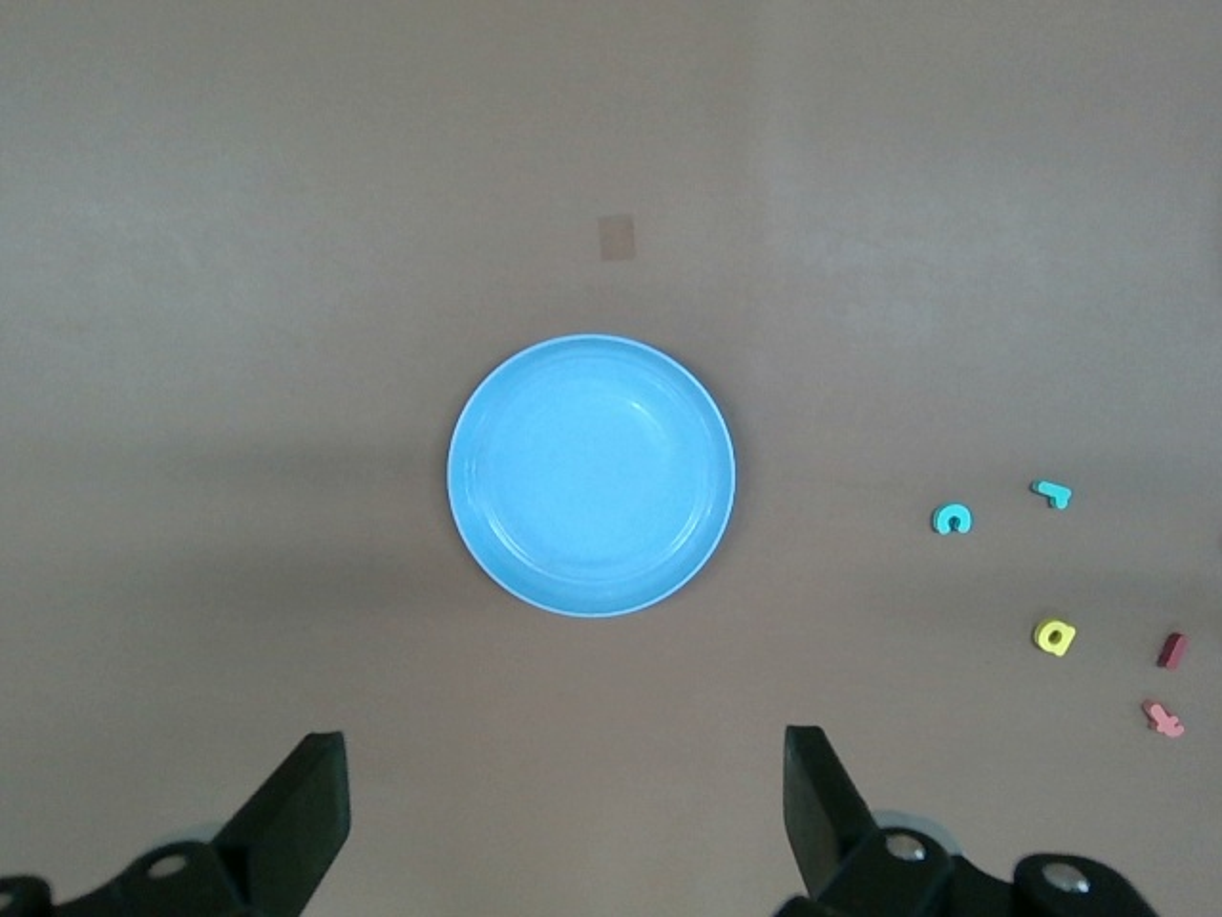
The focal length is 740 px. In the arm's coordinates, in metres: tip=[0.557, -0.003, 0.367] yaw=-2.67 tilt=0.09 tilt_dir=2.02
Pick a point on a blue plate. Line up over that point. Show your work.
Blue plate: pixel (594, 476)
Going straight down, the gripper lands at: (603, 464)
Gap right in the picture ≈ -0.007 m
Gap up in the picture ≈ -0.009 m
Picture right, in the arm's axes = (cos(yaw), sin(yaw)) = (cos(-2.67), sin(-2.67)) = (-0.891, -0.454)
Picture up, in the arm's axes = (-sin(yaw), cos(yaw)) = (0.454, -0.891)
Move = gap right × picture right + gap up × picture up = -0.007 × (-0.891, -0.454) + (-0.009) × (0.454, -0.891) = (0.002, 0.011) m
New position = tip + move = (0.557, -0.003) + (0.002, 0.011) = (0.559, 0.008) m
Length of the move = √(0.002² + 0.011²) = 0.011 m
Lined up before the move (within 0.02 m)? 0.011 < 0.02, so yes
